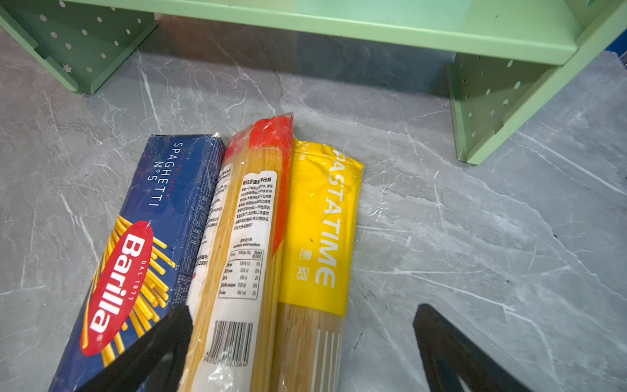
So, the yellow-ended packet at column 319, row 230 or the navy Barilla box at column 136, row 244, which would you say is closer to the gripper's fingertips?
The yellow-ended packet
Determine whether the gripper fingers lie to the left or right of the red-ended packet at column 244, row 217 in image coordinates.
Right
